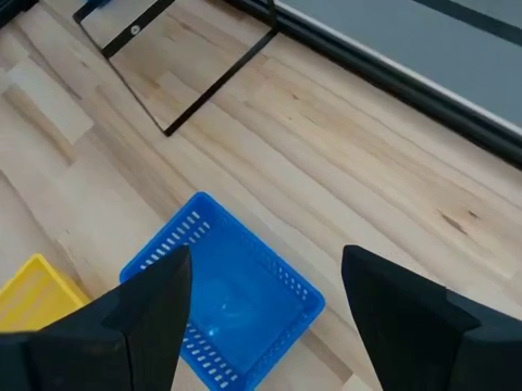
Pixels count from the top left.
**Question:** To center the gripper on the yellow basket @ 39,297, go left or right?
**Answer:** left

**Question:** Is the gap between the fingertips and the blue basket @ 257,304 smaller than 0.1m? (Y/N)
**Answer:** N

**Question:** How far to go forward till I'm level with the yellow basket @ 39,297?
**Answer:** 22cm

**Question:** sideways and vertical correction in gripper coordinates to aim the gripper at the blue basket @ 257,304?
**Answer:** right 1cm / down 16cm

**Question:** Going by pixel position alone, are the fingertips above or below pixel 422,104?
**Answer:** below

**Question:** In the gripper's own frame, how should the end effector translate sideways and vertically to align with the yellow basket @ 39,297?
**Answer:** left 22cm / down 18cm

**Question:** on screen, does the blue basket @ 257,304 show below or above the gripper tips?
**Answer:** below

